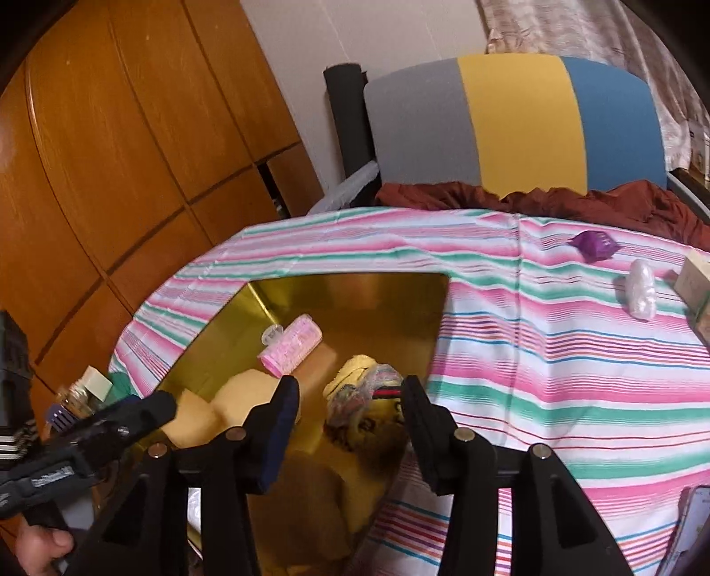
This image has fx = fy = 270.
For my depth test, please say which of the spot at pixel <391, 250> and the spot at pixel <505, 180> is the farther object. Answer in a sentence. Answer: Of the two, the spot at pixel <391, 250> and the spot at pixel <505, 180>, the farther is the spot at pixel <505, 180>.
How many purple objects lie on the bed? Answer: Just one
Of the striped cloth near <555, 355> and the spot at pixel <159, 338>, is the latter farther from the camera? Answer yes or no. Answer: yes
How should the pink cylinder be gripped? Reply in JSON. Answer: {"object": "pink cylinder", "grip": "across its sides", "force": "gentle"}
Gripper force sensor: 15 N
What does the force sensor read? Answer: 15 N
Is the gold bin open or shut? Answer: The gold bin is open at the top.
